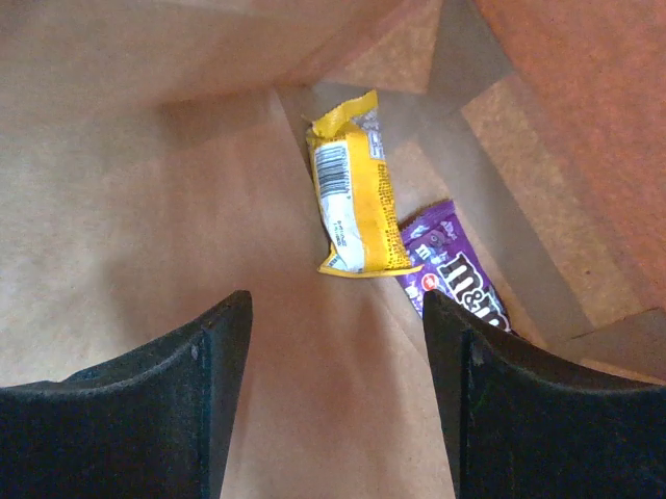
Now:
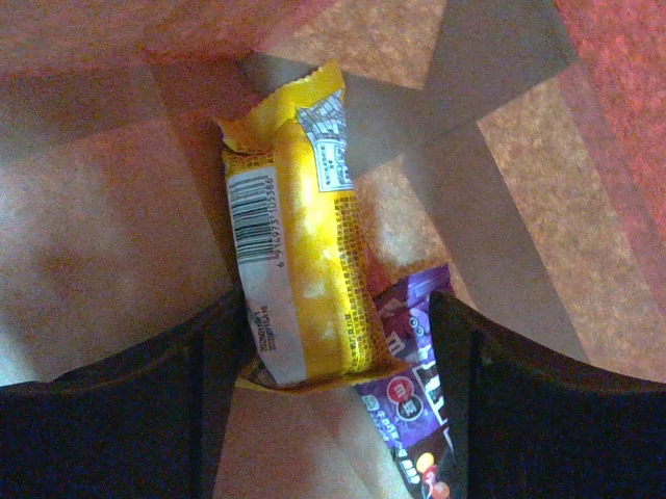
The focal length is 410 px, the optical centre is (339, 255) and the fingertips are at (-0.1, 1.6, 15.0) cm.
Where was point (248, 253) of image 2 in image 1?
[330, 189]
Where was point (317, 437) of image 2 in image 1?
[375, 303]
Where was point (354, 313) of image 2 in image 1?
[390, 230]
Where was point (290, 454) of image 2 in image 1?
[360, 310]
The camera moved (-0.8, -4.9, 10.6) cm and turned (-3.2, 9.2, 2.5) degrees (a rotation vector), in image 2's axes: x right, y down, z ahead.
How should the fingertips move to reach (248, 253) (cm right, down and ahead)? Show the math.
Same point in image 1: (330, 189)
Lens distortion: small
Corrected for the turn = (330, 189) rotated by (3.2, -9.2, -2.5) degrees = (259, 166)
Parallax in y = 166 - 253 = -87 px
Pixels from centre = 166 - 255 = -89 px
Depth = (focal length × move down - pixels from centre × move ahead) / parallax = (410 × (-4.9) - (-89) × 10.6) / (-87) = (-2009 - (-943.4)) / (-87) = -1065.6 / (-87) = 12.2 cm
Right of the camera = (x - centre x) × depth / focal length = (248 - 339) × 12.2 / 410 = -2.7 cm
Down from the camera = (y - centre y) × depth / focal length = (253 - 255) × 12.2 / 410 = -0.1 cm
From the fingertips = (right, down, depth) - fingertips = (-2.7, -0.1, 12.2) - (-0.1, 1.6, 15.0) = (-2.6, -1.7, -2.8) cm
Between the fingers? no
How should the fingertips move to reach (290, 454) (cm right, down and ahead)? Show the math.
Same point in image 1: (360, 310)
Lens distortion: small
Corrected for the turn = (360, 310) rotated by (3.2, -9.2, -2.5) degrees = (296, 287)
Parallax in y = 287 - 454 = -167 px
Pixels from centre = 287 - 255 = 32 px
Depth = (focal length × move down - pixels from centre × move ahead) / parallax = (410 × (-4.9) - 32 × 10.6) / (-167) = (-2009 - 339.2) / (-167) = -2348.2 / (-167) = 14.1 cm
Right of the camera = (x - centre x) × depth / focal length = (290 - 339) × 14.1 / 410 = -1.7 cm
Down from the camera = (y - centre y) × depth / focal length = (454 - 255) × 14.1 / 410 = 6.8 cm
From the fingertips = (right, down, depth) - fingertips = (-1.7, 6.8, 14.1) - (-0.1, 1.6, 15.0) = (-1.6, 5.2, -0.9) cm
Between the fingers? no
